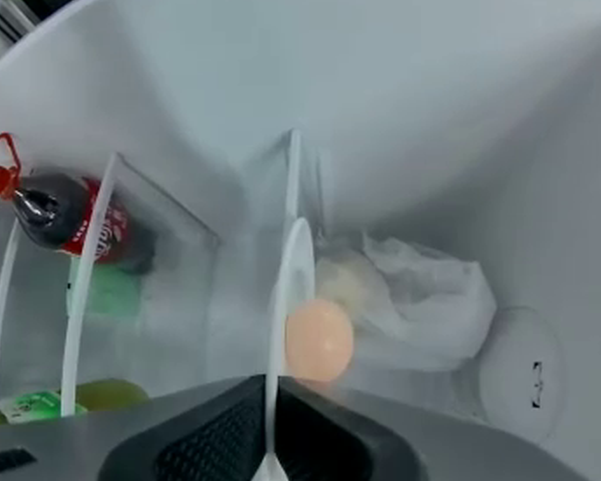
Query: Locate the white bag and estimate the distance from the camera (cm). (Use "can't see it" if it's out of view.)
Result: [421, 301], 24 cm
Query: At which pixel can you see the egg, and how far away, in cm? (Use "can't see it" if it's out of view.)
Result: [317, 340], 14 cm
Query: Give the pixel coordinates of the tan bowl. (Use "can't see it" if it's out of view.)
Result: can't see it
